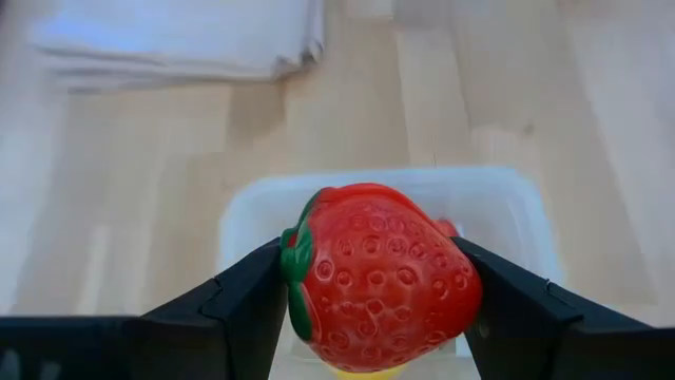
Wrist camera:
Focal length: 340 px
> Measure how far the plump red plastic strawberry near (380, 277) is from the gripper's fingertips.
roughly 36 mm
